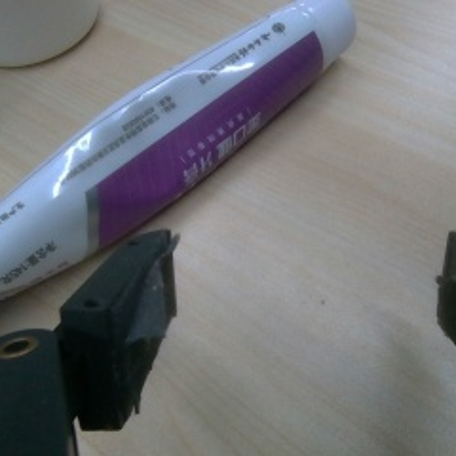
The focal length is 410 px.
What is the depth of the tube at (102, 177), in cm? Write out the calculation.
Real span ≈ 3.4 cm
Edge pixels: (72, 137), (138, 225)
Span in the image = sqrt((138 - 72)^2 + (225 - 137)^2) = 110 px
Distance from the camera = focal length * real span / span in the image = 410 * 3.4 / 110 = 12.7 cm
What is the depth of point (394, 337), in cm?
12.3
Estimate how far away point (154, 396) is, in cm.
11.9
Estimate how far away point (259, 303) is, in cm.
13.1
